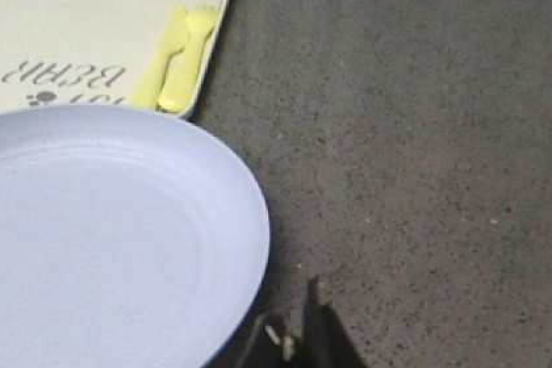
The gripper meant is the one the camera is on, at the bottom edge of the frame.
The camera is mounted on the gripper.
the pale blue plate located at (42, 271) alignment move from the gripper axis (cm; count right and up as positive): [-13, -9]
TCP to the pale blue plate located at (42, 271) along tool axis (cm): 21
